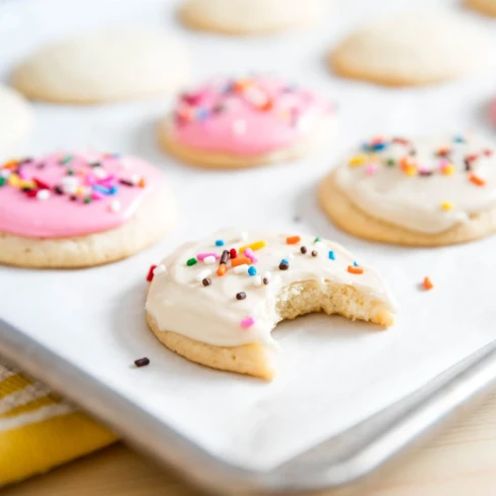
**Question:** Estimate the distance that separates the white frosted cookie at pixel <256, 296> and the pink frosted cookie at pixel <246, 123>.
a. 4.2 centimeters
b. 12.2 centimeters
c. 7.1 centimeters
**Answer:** b

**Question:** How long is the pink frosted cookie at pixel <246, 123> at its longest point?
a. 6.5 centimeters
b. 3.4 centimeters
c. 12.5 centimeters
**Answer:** a

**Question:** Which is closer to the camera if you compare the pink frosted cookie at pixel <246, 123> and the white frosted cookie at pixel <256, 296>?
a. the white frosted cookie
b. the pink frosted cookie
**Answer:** a

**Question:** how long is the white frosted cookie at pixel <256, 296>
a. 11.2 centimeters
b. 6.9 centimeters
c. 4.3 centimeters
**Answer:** b

